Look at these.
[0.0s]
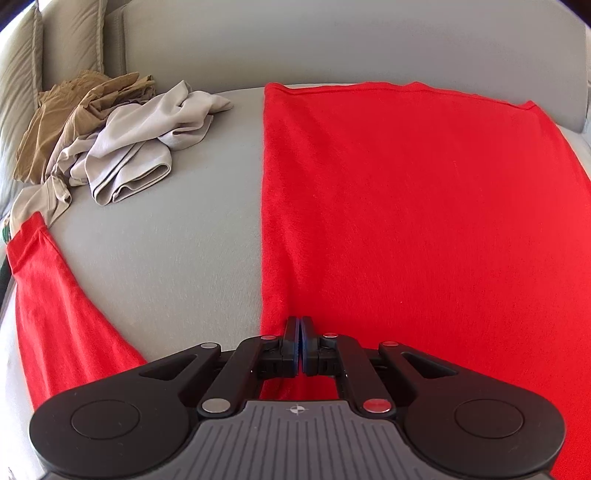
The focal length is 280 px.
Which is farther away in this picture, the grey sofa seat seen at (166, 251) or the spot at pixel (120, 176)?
The spot at pixel (120, 176)

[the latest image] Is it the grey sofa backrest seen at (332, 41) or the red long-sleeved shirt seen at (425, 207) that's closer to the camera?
The red long-sleeved shirt

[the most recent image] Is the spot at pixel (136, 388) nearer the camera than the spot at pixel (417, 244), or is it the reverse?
The spot at pixel (136, 388)

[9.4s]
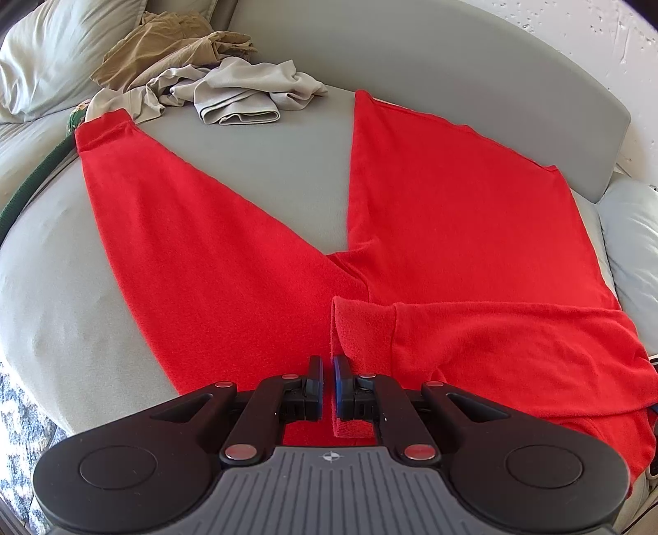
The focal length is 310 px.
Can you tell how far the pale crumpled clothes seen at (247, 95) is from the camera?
13.5 in

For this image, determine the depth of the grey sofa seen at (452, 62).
15.9 in

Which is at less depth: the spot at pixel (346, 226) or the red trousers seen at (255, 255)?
The red trousers seen at (255, 255)

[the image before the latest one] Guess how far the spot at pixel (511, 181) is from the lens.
7.4 in

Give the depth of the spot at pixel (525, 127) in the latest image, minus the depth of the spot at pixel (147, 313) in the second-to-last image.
10.0 in

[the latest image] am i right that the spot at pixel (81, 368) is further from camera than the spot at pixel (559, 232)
No

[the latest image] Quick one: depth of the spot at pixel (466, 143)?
15.7 in

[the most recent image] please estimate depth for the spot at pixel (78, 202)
8.5 in

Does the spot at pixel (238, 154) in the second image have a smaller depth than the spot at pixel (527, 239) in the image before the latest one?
No

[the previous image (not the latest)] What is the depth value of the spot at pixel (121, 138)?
9.4 in

